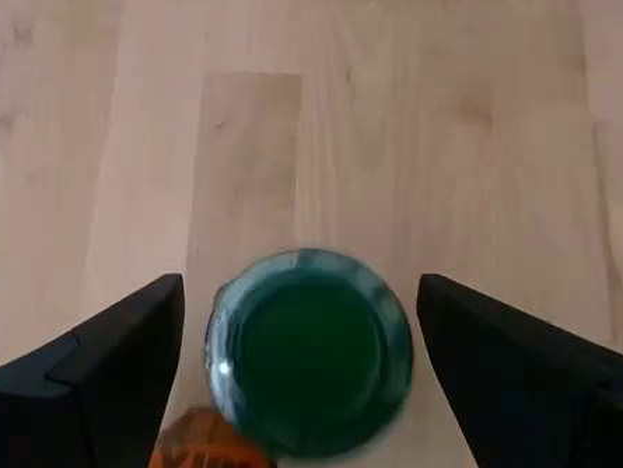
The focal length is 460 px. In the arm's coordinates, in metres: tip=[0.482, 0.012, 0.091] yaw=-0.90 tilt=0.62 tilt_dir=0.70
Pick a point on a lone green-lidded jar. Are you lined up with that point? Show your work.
Lone green-lidded jar: pixel (307, 349)
Going straight down, the gripper lands at: (300, 301)
Offset right in the picture ≈ 0.001 m
Offset up in the picture ≈ -0.011 m
Picture right, in the arm's axes = (cos(yaw), sin(yaw)) = (cos(-0.90), sin(-0.90)) = (0.622, -0.783)
Picture up, in the arm's axes = (-sin(yaw), cos(yaw)) = (0.783, 0.622)
Move = offset right × picture right + offset up × picture up = 0.001 × (0.622, -0.783) + (-0.011) × (0.783, 0.622) = (-0.008, -0.008) m
Target = tip + move = (0.482, 0.012) + (-0.008, -0.008) = (0.474, 0.004) m
Length of the move = √((-0.008)² + (-0.008)²) = 0.011 m
Lined up (within 0.02 m)? 0.011 < 0.02, so yes
